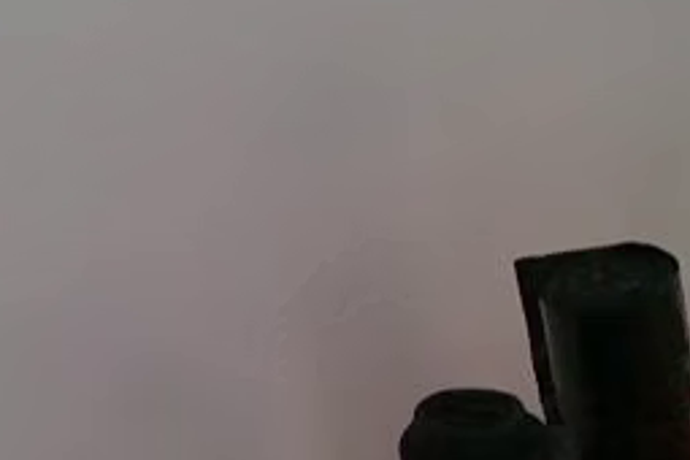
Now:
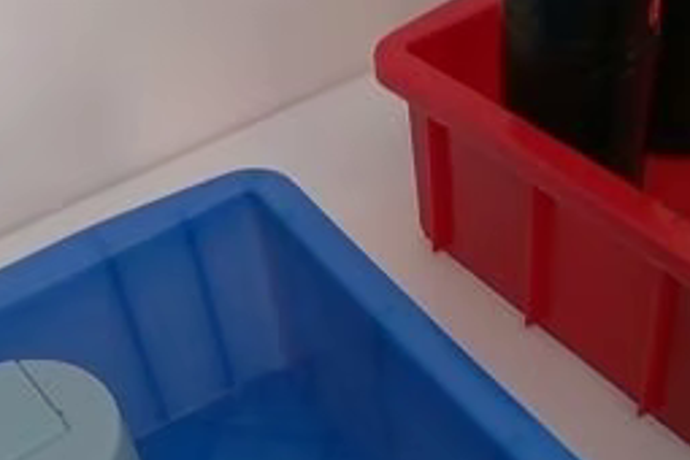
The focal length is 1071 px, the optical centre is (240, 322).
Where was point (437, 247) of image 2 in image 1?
out of view
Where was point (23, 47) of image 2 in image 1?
out of view
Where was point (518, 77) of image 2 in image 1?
out of view
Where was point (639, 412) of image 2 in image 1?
out of view
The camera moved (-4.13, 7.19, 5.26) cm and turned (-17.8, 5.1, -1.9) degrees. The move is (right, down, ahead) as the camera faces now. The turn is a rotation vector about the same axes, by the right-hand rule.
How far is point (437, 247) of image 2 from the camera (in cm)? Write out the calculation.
Same point in image 1: out of view, so can't triangulate
Depth by eye ≈ 35.3 cm
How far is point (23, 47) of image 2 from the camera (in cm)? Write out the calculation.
Same point in image 1: out of view, so can't triangulate
Depth by eye ≈ 35.9 cm
